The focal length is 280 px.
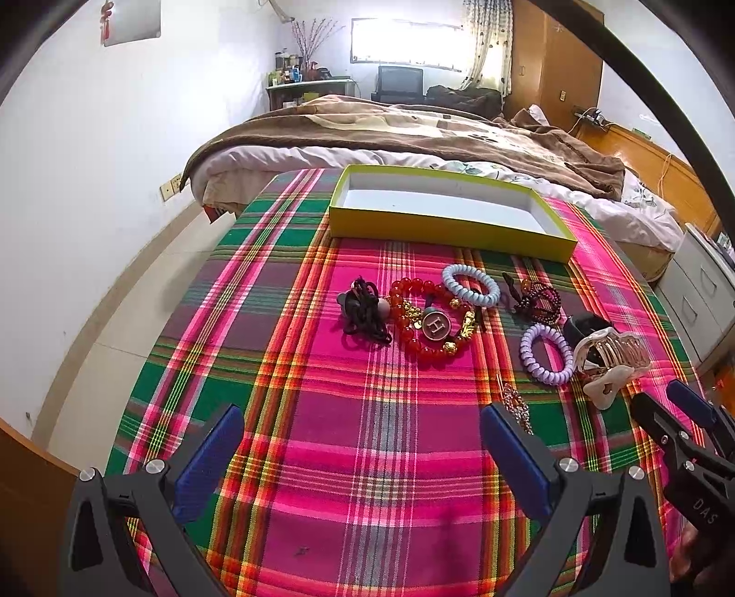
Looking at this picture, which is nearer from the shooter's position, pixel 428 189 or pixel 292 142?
pixel 428 189

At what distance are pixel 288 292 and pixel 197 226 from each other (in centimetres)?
148.1

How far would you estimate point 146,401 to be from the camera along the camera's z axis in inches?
5.72

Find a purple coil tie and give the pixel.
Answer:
(547, 352)

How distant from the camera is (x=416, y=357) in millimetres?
184

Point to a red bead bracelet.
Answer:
(424, 347)

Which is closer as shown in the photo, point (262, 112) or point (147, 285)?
point (147, 285)

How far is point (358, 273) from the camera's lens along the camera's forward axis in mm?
246

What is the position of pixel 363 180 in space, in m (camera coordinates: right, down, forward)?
(-0.005, -0.168, 0.378)

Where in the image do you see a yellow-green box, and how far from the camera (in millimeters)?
(441, 232), 271 millimeters

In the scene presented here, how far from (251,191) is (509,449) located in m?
0.819

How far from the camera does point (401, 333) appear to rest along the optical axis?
19.3 cm

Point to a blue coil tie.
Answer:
[471, 285]

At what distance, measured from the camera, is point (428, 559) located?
0.092m

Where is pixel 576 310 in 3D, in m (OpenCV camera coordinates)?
(0.205, 0.007, 0.223)

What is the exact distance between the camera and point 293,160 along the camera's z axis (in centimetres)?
67.0

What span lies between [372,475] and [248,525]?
0.073 meters

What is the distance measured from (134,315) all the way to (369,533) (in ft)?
4.055

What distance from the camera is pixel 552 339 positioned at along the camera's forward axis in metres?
0.194

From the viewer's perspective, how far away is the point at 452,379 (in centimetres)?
17.2

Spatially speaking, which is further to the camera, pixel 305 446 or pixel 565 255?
pixel 565 255
